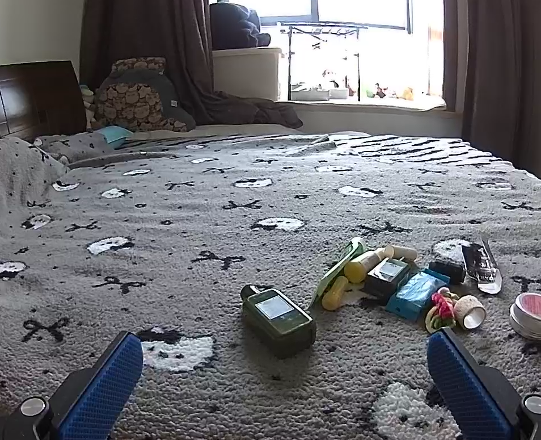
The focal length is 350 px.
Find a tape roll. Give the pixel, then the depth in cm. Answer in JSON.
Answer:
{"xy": [470, 311], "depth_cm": 33.6}

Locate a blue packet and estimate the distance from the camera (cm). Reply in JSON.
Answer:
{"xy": [418, 294], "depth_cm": 38.2}

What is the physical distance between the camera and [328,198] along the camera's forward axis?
72.9 cm

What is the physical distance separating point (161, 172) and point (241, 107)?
3.021ft

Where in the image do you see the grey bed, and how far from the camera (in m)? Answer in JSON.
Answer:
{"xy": [231, 408], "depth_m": 0.273}

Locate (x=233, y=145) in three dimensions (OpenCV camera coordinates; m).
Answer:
(-0.142, -0.283, 1.310)

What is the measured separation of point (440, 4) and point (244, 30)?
3.787 ft

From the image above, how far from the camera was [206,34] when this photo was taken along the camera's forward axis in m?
1.63

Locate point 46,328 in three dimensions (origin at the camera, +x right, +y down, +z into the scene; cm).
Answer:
(-28.8, 13.4, 36.4)

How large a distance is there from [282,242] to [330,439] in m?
0.36

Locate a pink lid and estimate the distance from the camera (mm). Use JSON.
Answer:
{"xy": [535, 315], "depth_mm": 293}

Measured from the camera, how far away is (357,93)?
83.78 inches

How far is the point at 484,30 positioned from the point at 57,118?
7.331ft

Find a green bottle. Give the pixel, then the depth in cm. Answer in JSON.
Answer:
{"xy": [279, 321], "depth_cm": 33.3}

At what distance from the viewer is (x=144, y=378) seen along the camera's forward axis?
0.987 ft

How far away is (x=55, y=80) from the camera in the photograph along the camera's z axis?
141.1 centimetres

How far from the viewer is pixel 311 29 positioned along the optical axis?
6.735 ft

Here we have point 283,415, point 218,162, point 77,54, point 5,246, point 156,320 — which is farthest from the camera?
point 77,54

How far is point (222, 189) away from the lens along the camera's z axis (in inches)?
32.54

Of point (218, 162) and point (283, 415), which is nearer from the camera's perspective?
point (283, 415)

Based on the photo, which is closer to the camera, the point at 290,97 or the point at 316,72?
the point at 290,97

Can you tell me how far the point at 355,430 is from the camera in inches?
9.61

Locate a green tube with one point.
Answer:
(335, 266)
